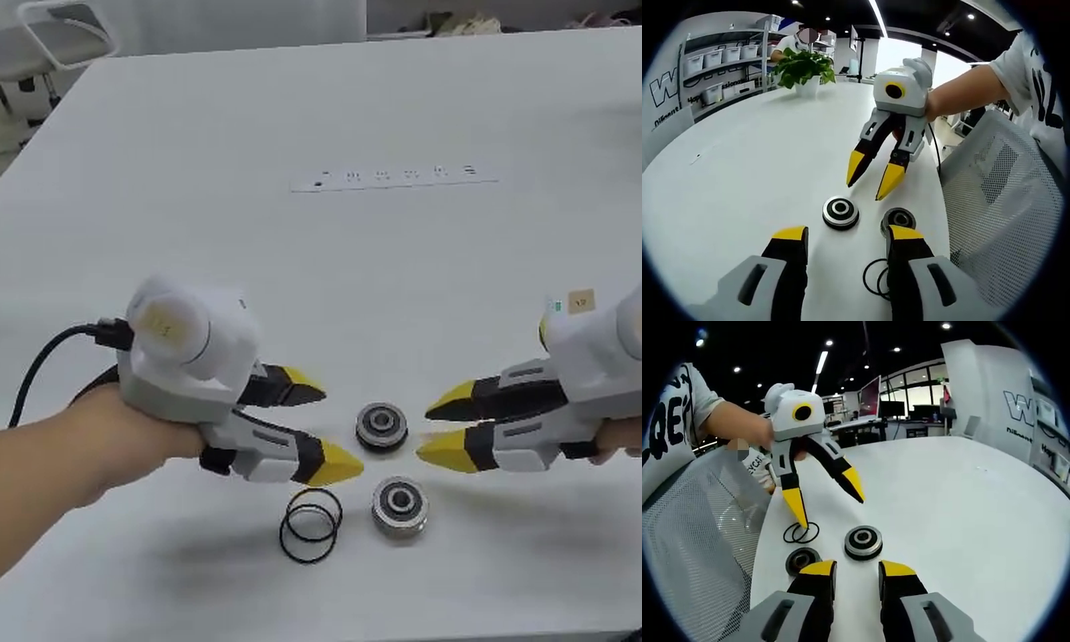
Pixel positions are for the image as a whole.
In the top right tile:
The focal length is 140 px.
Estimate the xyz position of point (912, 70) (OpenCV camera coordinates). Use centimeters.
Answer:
(7.8, -12.0, 14.5)

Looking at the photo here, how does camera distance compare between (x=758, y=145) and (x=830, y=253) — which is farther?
(x=758, y=145)

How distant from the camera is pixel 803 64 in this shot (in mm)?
559

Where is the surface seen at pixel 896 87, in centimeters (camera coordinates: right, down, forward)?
(5.4, -9.6, 15.8)

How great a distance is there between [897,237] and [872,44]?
553.6cm

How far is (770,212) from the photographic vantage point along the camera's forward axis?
0.158 meters

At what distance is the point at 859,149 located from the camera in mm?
197

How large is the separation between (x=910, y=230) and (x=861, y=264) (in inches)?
2.83

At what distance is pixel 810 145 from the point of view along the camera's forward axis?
300mm

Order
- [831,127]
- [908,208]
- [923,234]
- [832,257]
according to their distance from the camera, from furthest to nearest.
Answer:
[831,127], [908,208], [923,234], [832,257]

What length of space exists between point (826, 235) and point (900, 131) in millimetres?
188

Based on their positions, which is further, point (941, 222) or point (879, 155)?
point (879, 155)

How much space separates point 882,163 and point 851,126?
17.6 cm

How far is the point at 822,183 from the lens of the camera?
0.211 m

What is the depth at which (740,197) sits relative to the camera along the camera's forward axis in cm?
16.5

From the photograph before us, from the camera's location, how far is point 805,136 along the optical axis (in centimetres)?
33.0

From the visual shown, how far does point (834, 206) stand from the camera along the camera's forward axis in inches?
6.18
